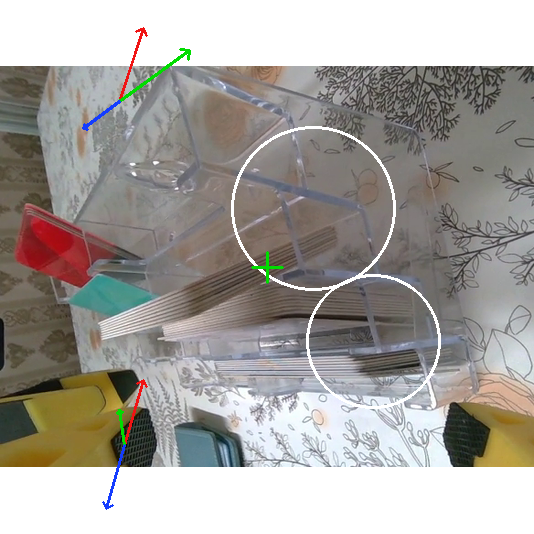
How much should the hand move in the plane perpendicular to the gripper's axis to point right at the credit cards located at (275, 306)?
0.006 m left and 0.025 m up
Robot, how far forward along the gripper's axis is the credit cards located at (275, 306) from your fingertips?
0.018 m
